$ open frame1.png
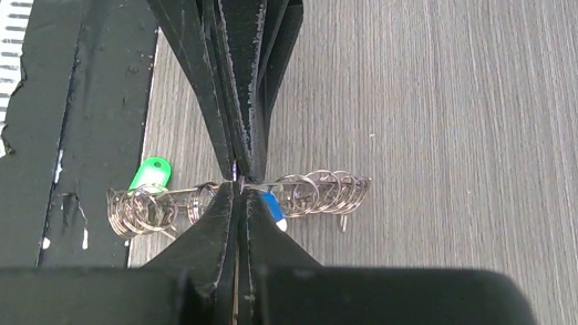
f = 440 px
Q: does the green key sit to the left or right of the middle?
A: Left.
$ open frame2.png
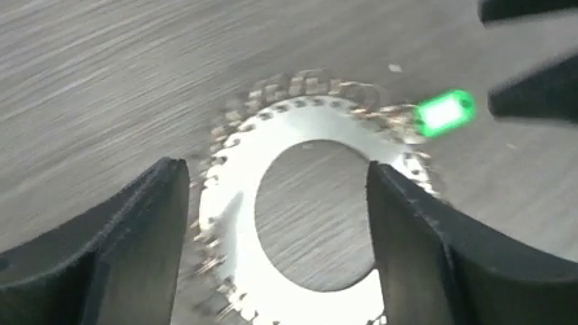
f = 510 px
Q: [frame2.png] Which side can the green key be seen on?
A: Right.
